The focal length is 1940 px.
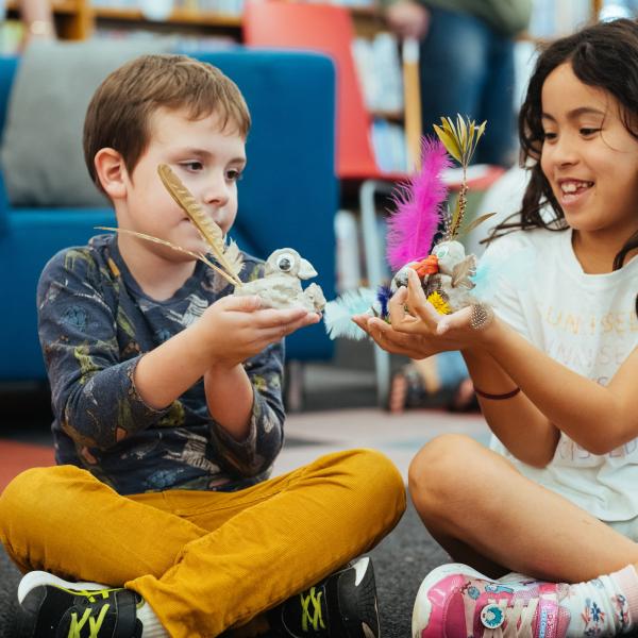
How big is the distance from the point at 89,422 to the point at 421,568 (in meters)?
0.68

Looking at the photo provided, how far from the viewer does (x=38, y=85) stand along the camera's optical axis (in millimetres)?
4804

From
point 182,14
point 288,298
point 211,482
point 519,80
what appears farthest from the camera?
point 182,14

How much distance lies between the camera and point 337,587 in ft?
6.29

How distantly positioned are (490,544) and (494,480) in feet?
0.26

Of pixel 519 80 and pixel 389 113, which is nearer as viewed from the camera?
pixel 519 80

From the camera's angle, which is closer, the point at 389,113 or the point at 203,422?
the point at 203,422

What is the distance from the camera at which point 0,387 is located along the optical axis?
570 cm

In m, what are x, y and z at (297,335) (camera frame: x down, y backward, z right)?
(0.04, -4.54, -0.05)

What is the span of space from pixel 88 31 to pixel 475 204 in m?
2.82

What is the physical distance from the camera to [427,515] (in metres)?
2.03

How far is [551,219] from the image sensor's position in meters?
2.38

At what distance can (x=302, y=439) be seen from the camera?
416cm

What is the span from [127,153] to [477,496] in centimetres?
57

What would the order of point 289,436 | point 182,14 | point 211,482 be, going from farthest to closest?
1. point 182,14
2. point 289,436
3. point 211,482

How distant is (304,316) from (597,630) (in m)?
0.42

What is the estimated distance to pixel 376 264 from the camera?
212 inches

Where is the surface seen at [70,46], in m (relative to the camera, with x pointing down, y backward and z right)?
(-0.69, -4.93, -0.63)

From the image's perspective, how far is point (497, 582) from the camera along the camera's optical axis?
194cm

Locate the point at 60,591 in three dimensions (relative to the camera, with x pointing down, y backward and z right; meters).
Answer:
(0.26, -1.84, -0.25)

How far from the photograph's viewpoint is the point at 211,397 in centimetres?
202

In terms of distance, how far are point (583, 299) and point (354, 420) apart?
8.44ft

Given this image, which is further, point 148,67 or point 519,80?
point 519,80
